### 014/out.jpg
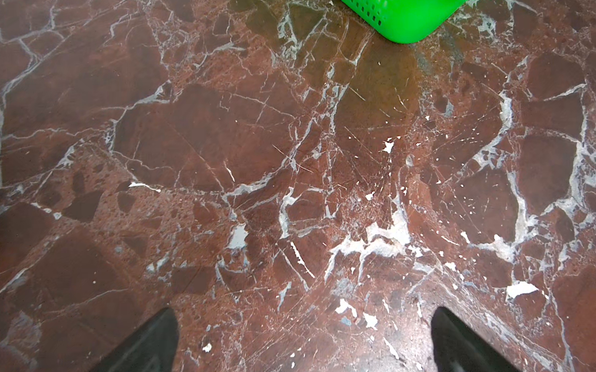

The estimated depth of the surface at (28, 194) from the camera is 22.5 cm.
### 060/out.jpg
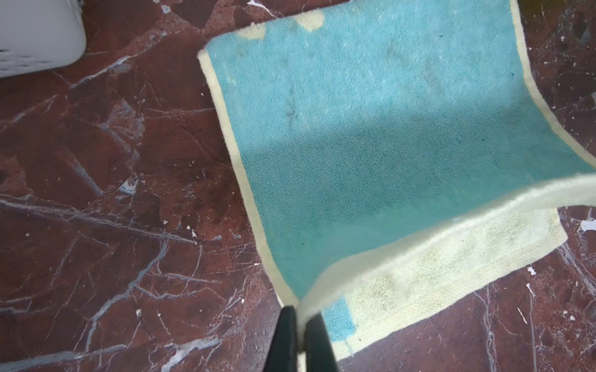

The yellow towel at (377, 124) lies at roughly 20.0 cm from the camera.
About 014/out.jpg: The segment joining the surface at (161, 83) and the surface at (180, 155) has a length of 7.3 cm.
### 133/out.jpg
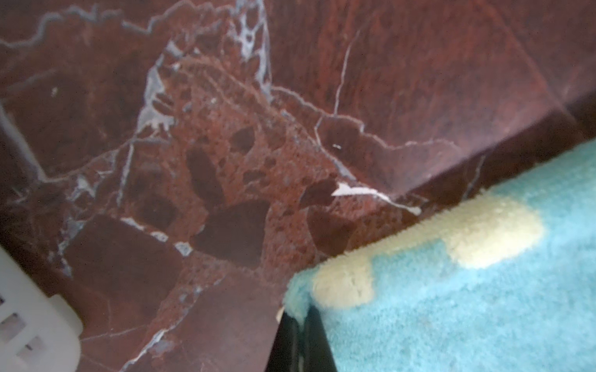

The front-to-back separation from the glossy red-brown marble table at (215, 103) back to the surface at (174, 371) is 4.4 cm.
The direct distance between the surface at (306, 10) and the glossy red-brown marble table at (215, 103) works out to 3.5 cm.
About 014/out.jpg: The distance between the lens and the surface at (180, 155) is 23.8 cm.
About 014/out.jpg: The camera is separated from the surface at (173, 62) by 25.8 cm.
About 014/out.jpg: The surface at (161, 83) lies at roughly 25.3 cm from the camera.
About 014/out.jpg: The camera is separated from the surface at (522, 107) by 26.3 cm.
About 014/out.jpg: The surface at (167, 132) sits 24.2 cm from the camera.
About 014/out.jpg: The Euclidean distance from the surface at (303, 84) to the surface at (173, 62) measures 13.0 cm.
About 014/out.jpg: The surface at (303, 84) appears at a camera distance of 25.8 cm.
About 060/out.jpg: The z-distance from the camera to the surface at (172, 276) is 18.6 cm.
